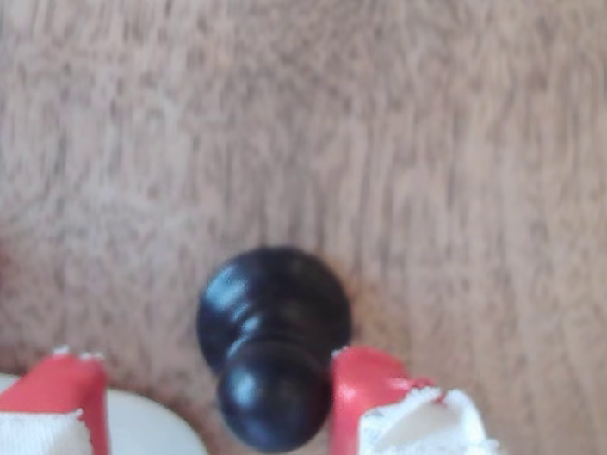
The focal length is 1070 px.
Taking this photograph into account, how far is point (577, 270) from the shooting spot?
132mm

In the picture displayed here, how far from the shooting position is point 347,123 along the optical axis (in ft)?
0.415

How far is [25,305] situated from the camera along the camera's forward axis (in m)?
0.129

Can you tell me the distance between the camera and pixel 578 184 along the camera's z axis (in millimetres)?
130

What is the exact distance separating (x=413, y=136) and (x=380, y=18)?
0.048 ft

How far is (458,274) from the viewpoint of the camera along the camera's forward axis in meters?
0.131

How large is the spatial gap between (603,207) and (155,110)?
0.187 feet

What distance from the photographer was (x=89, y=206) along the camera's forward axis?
127mm

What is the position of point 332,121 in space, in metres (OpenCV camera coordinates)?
(0.004, -0.013, 0.126)

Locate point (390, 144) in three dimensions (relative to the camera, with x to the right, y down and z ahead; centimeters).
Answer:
(1.0, -1.0, 12.7)

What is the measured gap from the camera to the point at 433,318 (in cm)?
13.2

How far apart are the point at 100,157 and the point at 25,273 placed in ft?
0.057

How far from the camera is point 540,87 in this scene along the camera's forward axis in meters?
0.127

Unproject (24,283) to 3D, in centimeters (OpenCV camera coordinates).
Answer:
(-3.4, 0.7, 12.8)

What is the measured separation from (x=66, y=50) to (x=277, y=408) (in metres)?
0.049

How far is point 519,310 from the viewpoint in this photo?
133mm

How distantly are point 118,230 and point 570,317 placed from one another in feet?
0.191
